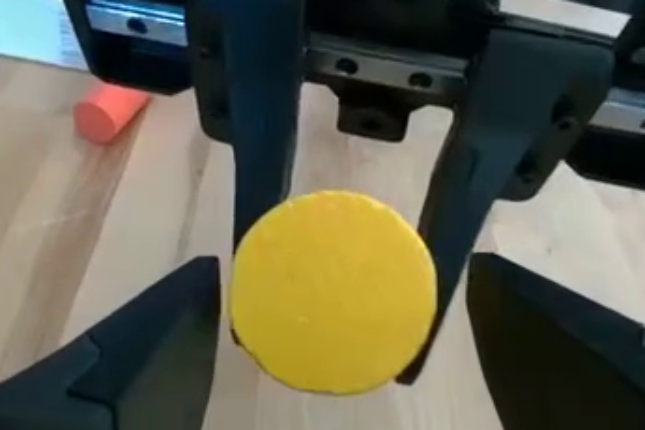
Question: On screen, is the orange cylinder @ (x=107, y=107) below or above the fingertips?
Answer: above

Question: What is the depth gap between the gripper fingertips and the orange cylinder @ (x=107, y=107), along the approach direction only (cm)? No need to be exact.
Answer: 26 centimetres

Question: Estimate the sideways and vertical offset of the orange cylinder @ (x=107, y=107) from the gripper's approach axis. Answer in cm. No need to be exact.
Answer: left by 12 centimetres, down by 3 centimetres

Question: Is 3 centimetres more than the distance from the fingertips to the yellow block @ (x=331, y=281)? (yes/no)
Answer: yes

